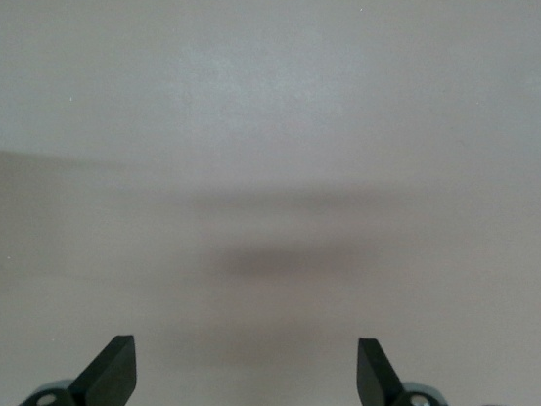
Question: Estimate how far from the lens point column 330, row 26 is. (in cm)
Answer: 48.8

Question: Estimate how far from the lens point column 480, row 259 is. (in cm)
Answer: 54.5

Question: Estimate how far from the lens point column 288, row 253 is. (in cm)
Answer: 54.2

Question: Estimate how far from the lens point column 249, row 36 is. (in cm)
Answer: 49.0

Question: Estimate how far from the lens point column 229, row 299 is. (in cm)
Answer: 55.4

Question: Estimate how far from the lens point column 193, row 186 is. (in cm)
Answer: 52.4

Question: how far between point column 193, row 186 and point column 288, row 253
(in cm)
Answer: 16.4

